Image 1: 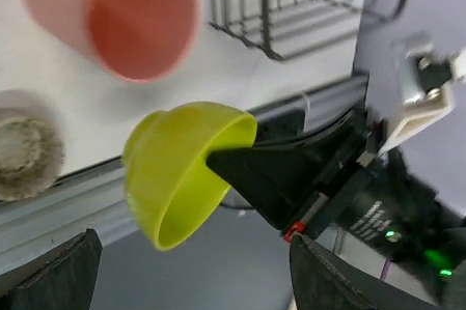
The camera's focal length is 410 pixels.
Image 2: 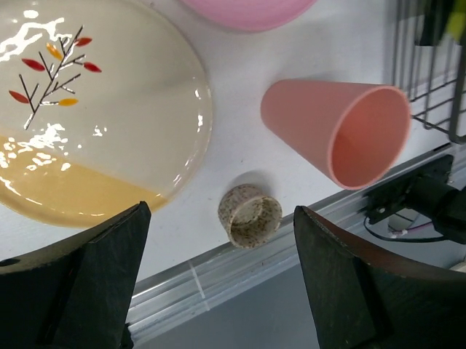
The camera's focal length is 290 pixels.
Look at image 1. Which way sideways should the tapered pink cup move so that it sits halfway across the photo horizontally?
right

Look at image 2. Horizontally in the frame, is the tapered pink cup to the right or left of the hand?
right

